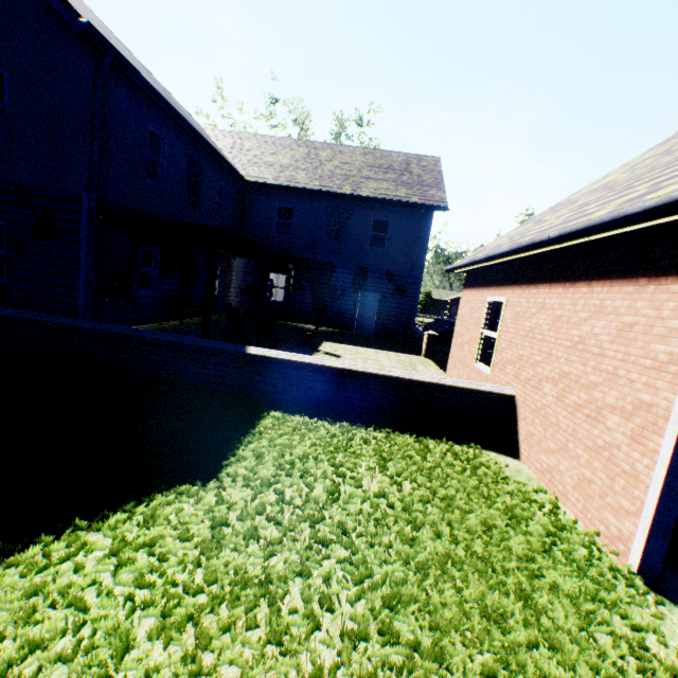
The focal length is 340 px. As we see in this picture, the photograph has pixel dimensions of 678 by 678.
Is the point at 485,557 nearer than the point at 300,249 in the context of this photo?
Yes

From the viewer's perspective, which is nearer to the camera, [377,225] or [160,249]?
[160,249]

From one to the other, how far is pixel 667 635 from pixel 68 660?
3.94m

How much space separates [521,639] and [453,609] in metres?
0.43

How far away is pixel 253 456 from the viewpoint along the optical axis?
3.98m

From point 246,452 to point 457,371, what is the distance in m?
6.55

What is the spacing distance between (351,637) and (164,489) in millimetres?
2098

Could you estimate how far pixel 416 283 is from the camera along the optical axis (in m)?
17.8

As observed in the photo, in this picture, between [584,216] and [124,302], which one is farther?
[124,302]

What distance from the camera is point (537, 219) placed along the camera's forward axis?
807 centimetres

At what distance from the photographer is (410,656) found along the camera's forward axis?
2016mm

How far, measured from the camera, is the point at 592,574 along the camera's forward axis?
2.84 meters

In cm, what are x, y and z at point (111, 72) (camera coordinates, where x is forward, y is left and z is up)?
(847, 568, 666)

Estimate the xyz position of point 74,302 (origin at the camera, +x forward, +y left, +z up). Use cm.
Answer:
(870, 678, 94)

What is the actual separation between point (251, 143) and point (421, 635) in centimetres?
2426

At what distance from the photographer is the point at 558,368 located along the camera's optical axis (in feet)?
15.1

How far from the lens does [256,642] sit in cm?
196

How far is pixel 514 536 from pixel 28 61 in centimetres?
1324

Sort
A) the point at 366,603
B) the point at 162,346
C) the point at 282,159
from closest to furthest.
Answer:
1. the point at 366,603
2. the point at 162,346
3. the point at 282,159

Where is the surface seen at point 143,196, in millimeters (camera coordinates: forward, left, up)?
(10312, 5946, 4334)

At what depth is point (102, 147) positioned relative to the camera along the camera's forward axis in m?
8.53

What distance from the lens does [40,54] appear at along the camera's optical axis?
797 cm

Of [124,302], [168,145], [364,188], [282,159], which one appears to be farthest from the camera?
[282,159]
